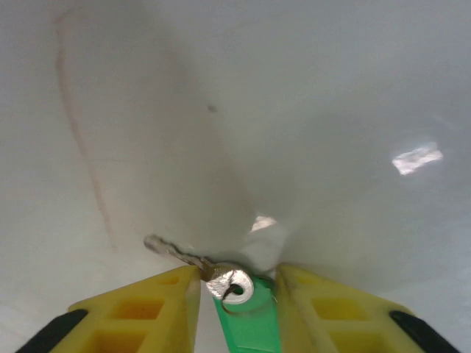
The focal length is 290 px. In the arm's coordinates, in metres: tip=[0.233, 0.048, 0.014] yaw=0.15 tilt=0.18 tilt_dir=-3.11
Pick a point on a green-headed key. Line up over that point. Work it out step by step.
Green-headed key: at (243, 323)
Spot straight below the gripper: (238, 279)
Gap right in the image ≈ 0.002 m
Gap up in the image ≈ -0.019 m
Image right, in the arm's axes = (cos(yaw), sin(yaw)) = (cos(0.15), sin(0.15)) = (0.989, 0.149)
Image up, in the arm's axes = (-sin(yaw), cos(yaw)) = (-0.149, 0.989)
Move = gap right * image right + gap up * image up = 0.002 * (0.989, 0.149) + (-0.019) * (-0.149, 0.989) = (0.005, -0.018) m
Target = tip + move = (0.233, 0.048) + (0.005, -0.018) = (0.238, 0.030) m
Length of the move = sqrt(0.005^2 + (-0.018)^2) = 0.019 m
Lined up before the move (within 0.02 m)? 0.019 < 0.02, so yes
